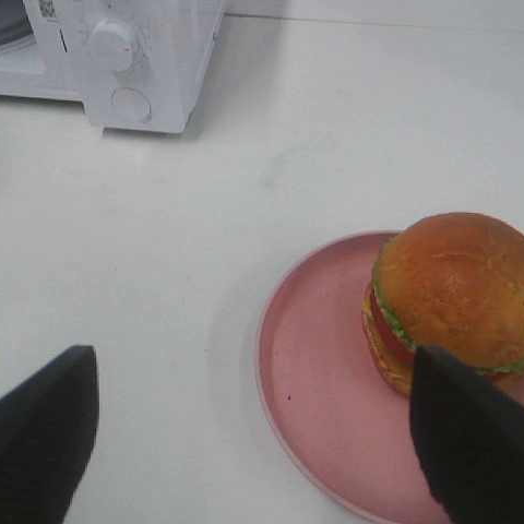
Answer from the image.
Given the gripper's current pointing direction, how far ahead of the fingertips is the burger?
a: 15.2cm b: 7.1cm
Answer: a
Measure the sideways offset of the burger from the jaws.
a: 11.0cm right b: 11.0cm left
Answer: a
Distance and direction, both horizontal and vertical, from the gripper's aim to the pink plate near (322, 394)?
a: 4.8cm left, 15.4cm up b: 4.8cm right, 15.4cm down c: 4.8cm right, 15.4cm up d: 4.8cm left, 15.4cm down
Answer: b
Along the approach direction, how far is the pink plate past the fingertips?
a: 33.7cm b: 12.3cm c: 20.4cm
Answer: c
